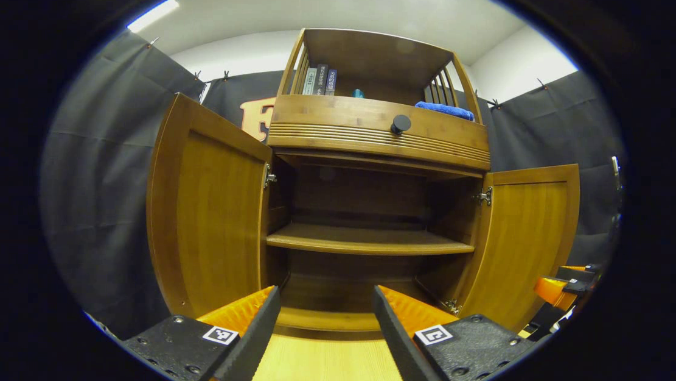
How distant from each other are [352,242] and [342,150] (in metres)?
0.25

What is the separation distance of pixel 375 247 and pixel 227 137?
38.8cm

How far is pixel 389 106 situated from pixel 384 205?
465 millimetres

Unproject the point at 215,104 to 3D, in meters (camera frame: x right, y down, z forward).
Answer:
(-0.769, -0.629, 0.949)

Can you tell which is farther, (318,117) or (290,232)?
(290,232)

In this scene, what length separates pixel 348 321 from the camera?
0.47 meters

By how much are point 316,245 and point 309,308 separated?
0.34 meters

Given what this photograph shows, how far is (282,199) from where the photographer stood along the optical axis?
577 millimetres

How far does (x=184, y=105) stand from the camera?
0.13m

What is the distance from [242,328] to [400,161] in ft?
1.39

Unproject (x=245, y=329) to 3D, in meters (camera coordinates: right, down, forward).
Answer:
(-0.051, 0.088, 0.073)

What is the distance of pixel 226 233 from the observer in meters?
0.26

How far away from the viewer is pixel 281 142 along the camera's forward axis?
39.9cm

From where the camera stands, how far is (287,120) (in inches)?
15.90

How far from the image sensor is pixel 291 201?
2.451 feet

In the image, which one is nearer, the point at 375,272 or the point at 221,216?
the point at 221,216

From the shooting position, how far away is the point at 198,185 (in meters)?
0.18

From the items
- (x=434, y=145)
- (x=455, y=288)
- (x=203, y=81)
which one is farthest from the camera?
(x=203, y=81)

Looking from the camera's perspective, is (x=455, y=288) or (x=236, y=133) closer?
(x=236, y=133)

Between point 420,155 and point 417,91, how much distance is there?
65.4 cm

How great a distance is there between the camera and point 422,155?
1.326 ft

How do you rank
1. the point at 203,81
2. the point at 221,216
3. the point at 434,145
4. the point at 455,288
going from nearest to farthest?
the point at 221,216 → the point at 434,145 → the point at 455,288 → the point at 203,81

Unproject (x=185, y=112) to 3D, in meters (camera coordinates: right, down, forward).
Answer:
(-0.156, -0.093, 0.140)
